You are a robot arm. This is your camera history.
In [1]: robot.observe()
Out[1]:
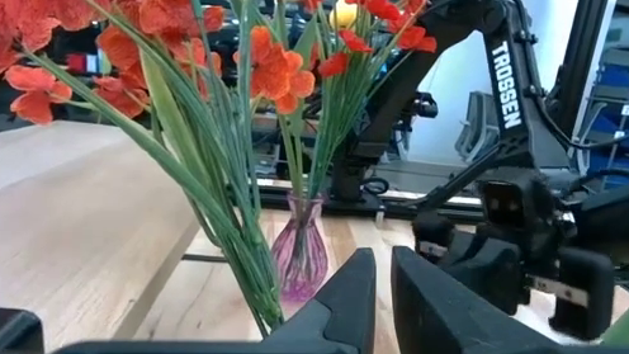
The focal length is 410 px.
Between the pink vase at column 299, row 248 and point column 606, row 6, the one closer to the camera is the pink vase at column 299, row 248.
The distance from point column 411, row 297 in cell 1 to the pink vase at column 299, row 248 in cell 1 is 13.5 inches.
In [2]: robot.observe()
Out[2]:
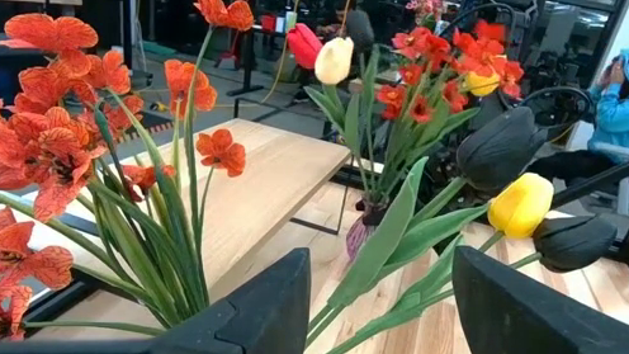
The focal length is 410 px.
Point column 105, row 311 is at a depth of 17.9 inches.
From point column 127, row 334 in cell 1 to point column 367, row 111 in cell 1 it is 21.4 inches.
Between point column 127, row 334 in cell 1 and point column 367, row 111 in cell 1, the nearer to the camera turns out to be point column 127, row 334 in cell 1.
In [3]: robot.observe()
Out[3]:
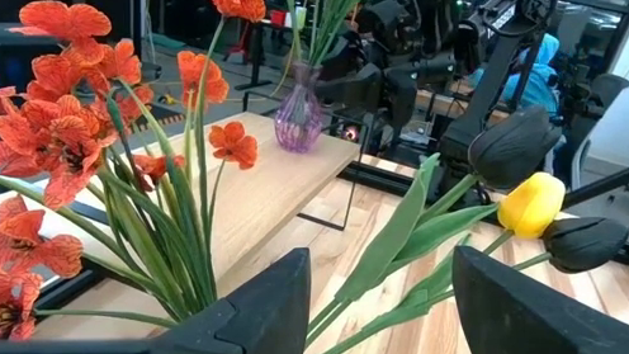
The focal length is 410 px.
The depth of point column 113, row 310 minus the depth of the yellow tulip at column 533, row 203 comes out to 7.5 inches.
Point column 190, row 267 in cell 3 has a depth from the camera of 8.5 inches.
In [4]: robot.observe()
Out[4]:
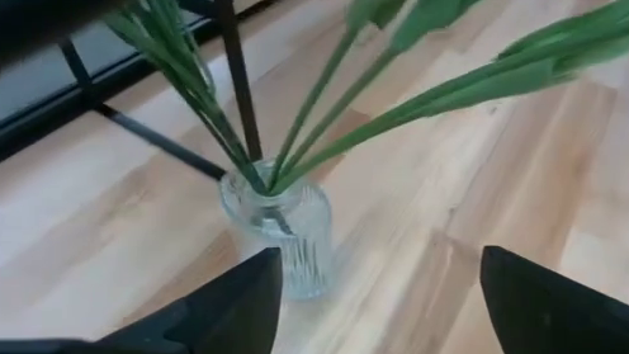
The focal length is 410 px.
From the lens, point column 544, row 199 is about 12.0 inches away.
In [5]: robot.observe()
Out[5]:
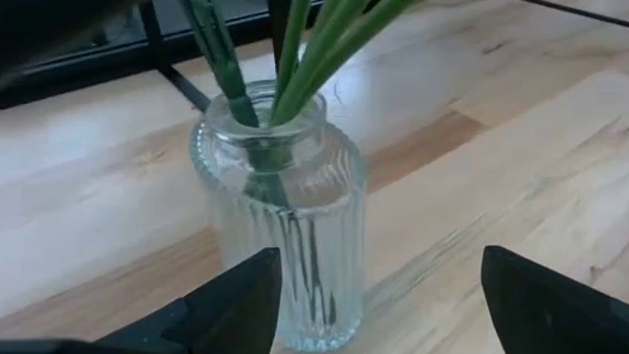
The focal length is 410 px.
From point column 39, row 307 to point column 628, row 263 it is 9.9 inches.
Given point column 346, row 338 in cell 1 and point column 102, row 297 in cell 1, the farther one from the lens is point column 102, row 297 in cell 1.
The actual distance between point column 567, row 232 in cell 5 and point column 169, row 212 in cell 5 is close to 7.7 inches.
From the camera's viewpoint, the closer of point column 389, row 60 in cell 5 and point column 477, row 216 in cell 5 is point column 477, row 216 in cell 5.
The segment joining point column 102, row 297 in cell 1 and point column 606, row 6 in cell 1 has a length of 32.2 inches.
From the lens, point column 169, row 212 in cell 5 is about 8.3 inches away.
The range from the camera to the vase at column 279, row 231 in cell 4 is 8.4 inches.
